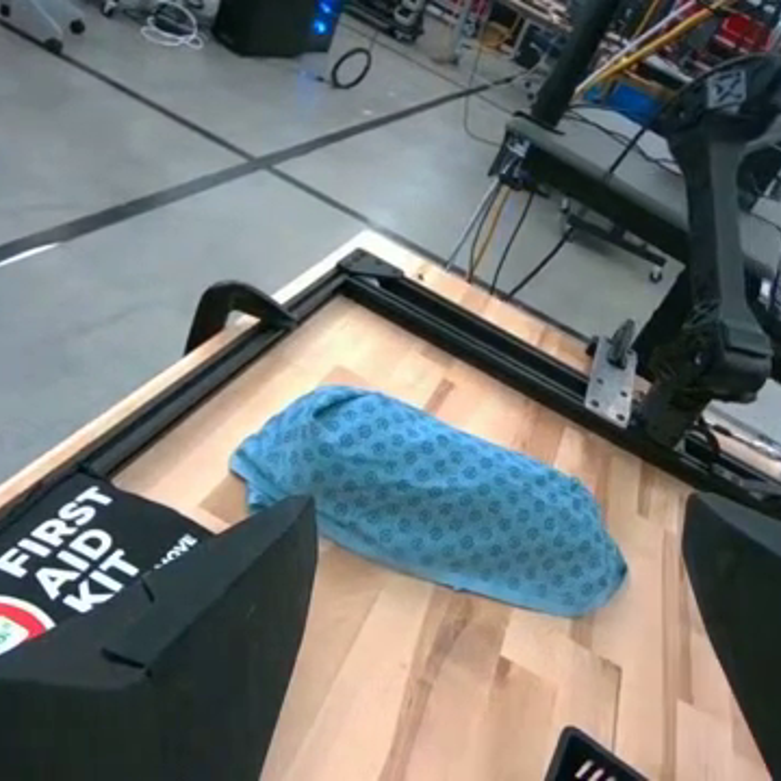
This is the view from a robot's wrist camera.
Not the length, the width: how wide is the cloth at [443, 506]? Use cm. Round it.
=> Somewhere near 10 cm.
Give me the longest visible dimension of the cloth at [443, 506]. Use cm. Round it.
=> Probably 29 cm.
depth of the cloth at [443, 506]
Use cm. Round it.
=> Looks like 48 cm.
